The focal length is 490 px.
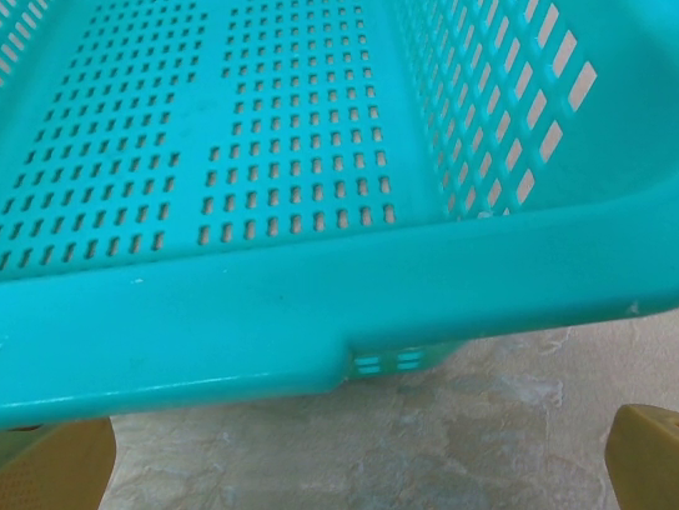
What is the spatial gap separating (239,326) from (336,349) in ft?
0.037

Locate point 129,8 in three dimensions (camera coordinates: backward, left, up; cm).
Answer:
(-30.8, 13.2, 15.5)

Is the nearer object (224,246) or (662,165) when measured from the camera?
(662,165)

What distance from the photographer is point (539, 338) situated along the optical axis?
0.155 m

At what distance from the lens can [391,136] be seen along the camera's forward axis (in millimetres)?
211

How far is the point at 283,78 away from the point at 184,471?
0.183 metres

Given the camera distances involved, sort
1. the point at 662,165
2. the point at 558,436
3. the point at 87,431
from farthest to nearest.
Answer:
the point at 558,436 → the point at 87,431 → the point at 662,165

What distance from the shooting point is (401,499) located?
13.4 cm

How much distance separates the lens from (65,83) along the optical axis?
269 mm

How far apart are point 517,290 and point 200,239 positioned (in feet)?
0.516

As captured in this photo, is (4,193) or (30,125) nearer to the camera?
(4,193)

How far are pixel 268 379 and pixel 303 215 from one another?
0.142 m

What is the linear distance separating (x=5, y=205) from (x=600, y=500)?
0.812 feet

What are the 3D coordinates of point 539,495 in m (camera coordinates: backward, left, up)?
(-0.130, -0.054, -0.065)

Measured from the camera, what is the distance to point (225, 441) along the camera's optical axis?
0.149m

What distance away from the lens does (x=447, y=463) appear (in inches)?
5.44

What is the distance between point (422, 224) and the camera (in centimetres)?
18.0

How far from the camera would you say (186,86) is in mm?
252

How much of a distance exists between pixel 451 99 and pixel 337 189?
57mm

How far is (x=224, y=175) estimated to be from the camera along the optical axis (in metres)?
0.210

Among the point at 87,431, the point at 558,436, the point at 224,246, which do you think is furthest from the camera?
the point at 224,246

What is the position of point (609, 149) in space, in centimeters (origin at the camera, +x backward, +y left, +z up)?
(-8.3, -4.7, 1.8)
